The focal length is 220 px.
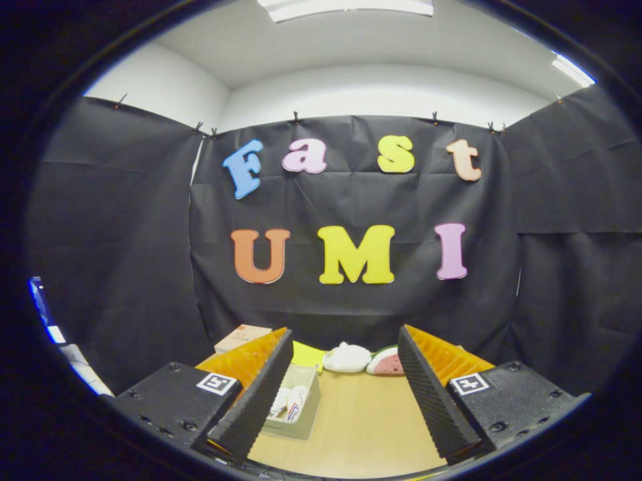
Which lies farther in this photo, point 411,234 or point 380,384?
point 411,234

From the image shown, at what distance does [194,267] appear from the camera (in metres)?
1.15

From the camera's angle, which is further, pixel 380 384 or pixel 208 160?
pixel 208 160

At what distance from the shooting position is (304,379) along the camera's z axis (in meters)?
0.51

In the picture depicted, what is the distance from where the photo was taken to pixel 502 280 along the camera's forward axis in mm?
799

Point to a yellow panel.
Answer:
[309,354]

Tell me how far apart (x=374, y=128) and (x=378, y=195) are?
0.45m

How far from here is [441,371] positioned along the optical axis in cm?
7.8

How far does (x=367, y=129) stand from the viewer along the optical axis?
0.98 metres

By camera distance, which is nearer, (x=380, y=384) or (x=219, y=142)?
(x=380, y=384)

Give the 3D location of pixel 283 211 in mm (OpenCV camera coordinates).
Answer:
(-190, -165, 1056)

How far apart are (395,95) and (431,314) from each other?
1.47m

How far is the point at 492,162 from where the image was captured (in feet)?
2.72

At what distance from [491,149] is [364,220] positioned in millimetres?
926

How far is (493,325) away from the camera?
0.79 m

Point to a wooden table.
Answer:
[361, 427]

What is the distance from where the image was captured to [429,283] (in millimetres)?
891

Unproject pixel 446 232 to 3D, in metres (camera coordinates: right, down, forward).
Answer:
(0.584, -0.049, 0.889)

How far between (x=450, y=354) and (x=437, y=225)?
960 millimetres

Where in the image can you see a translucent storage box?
(309, 417)

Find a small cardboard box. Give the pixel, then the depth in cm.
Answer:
(241, 338), 68.1 cm
